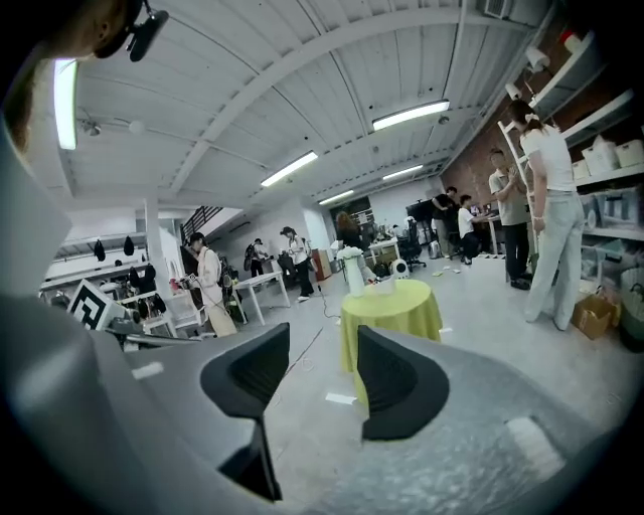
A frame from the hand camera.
the depth at the surface at (343, 141) (meters)? Number only.
2.52
the depth at the surface at (367, 183) (meters)? Number only.
4.58
the depth at the surface at (321, 318) (meters)? Number only.
2.09
the depth at the surface at (259, 181) (meters)? Number only.
3.15
the depth at the surface at (229, 178) (meters)? Number only.
2.62
